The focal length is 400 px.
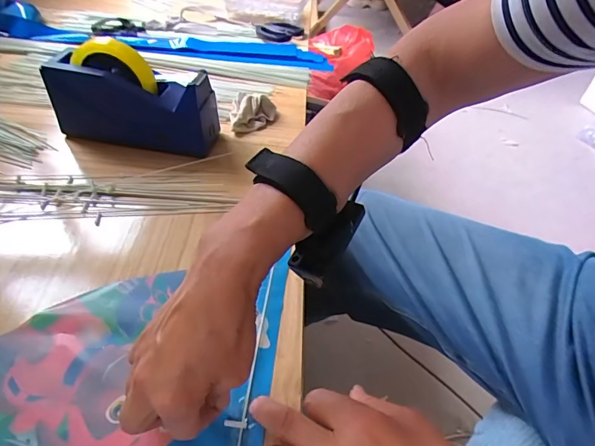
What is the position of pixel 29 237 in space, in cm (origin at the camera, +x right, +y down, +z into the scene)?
(-28.7, 1.5, 42.7)

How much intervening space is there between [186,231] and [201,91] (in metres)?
0.176

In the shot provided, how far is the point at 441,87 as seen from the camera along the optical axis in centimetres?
27.2

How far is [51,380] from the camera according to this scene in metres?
0.324

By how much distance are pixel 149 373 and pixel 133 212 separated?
0.259 m

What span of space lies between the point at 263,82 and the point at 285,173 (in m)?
0.468

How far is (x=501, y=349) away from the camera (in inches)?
15.45

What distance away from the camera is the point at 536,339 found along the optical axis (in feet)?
1.231

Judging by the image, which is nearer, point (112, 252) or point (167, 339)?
point (167, 339)

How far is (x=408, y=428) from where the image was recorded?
0.854 ft

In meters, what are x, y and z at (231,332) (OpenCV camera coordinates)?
(-0.041, 0.068, 0.247)

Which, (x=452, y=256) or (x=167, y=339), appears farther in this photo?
(x=452, y=256)

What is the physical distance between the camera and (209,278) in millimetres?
246

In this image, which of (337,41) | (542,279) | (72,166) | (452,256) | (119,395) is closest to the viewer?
(119,395)

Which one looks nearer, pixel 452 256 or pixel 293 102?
pixel 452 256

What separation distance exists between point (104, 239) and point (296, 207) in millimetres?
277

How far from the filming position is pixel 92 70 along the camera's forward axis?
0.475 meters

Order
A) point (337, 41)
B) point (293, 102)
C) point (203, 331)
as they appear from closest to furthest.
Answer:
point (203, 331) < point (293, 102) < point (337, 41)

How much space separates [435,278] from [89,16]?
81.9 cm

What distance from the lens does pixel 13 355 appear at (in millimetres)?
337

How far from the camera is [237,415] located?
1.025 feet

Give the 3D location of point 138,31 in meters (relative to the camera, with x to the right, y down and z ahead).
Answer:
(-0.309, -0.372, 0.776)

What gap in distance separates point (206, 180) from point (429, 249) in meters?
0.281
